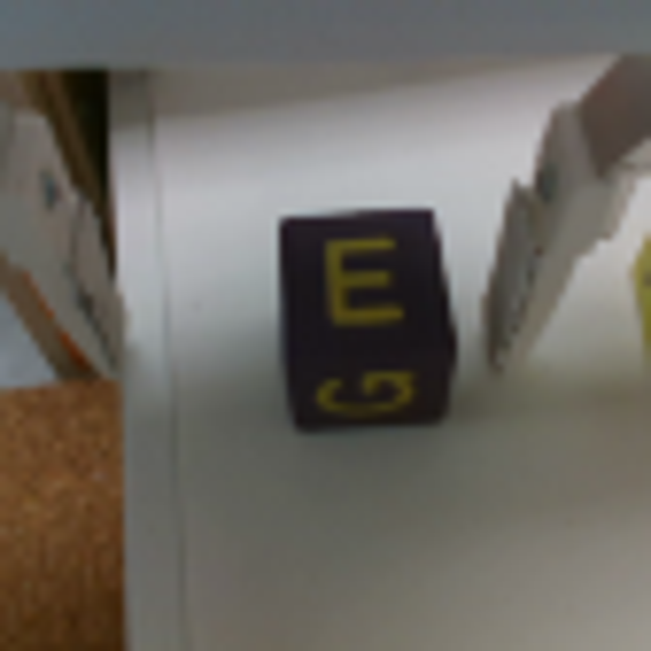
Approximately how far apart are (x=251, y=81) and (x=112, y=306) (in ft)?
0.287

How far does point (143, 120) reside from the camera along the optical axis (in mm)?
232

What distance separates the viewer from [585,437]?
0.182 meters

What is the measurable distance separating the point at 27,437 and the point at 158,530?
0.459ft

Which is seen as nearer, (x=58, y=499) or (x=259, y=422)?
(x=259, y=422)

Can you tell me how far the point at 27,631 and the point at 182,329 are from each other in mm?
125

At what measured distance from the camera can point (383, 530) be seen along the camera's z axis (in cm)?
17.1

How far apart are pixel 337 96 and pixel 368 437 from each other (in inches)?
4.25

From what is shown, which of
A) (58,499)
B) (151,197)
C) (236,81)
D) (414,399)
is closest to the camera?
(414,399)

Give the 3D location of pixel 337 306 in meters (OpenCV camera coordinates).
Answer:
(0.001, -0.004, 0.158)

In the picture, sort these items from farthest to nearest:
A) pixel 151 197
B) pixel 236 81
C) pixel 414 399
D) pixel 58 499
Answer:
pixel 58 499
pixel 236 81
pixel 151 197
pixel 414 399

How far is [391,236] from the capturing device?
166 mm

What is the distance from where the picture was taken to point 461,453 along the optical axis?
0.591 ft

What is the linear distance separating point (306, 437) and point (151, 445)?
1.35 inches

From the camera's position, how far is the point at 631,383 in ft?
0.622

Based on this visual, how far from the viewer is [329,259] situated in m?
0.164

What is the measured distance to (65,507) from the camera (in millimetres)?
278

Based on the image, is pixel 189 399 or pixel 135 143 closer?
pixel 189 399

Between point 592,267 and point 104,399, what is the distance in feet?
0.588

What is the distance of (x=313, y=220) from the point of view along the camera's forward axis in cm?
17.0

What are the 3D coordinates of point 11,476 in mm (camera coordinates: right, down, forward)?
(-111, 52, 284)

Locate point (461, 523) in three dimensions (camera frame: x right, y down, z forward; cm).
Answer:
(2.7, 4.1, 17.1)

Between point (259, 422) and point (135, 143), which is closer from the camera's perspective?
point (259, 422)
